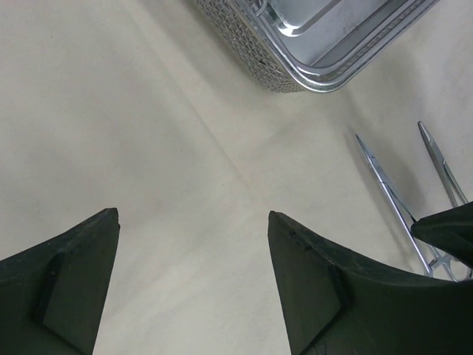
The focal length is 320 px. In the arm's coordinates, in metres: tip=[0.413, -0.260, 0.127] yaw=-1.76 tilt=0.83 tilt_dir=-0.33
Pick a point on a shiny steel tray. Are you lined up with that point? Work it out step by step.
Shiny steel tray: pixel (305, 42)
Where the gripper would land if lowered straight down: (174, 195)
Offset right in the image ~ 0.105 m
Offset up in the image ~ 0.121 m
Image right, in the arm's axes = (cos(yaw), sin(yaw)) = (cos(-1.76), sin(-1.76)) = (-0.188, -0.982)
Image up, in the arm's axes = (-sin(yaw), cos(yaw)) = (0.982, -0.188)
Move = offset right * image right + offset up * image up = 0.105 * (-0.188, -0.982) + 0.121 * (0.982, -0.188) = (0.099, -0.126) m
Goal = tip + move = (0.413, -0.260) + (0.099, -0.126) = (0.512, -0.386) m
Length of the move = sqrt(0.099**2 + (-0.126)**2) = 0.160 m
Lined up (within 0.02 m)? 0.160 >= 0.02, so no
